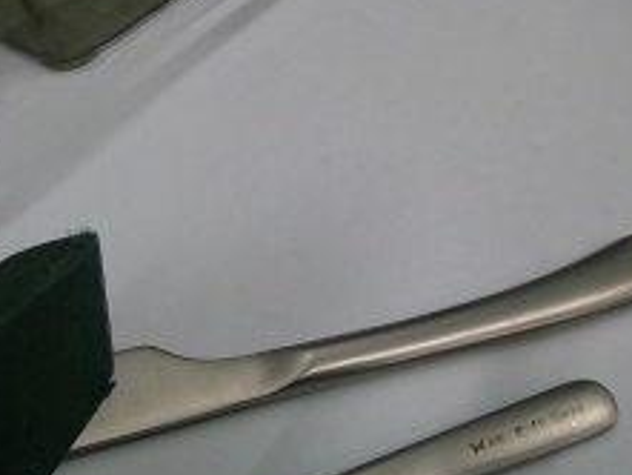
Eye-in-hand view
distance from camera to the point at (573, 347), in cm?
About 14.9 cm from the camera.
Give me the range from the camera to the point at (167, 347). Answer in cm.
The camera is 14.8 cm from the point at (167, 347).
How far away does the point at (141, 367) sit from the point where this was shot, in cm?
It's 14.4 cm away.
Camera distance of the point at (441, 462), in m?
I'd estimate 0.130 m.
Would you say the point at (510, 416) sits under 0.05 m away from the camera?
no
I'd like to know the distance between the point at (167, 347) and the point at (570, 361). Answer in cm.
About 9.6 cm, straight-line.
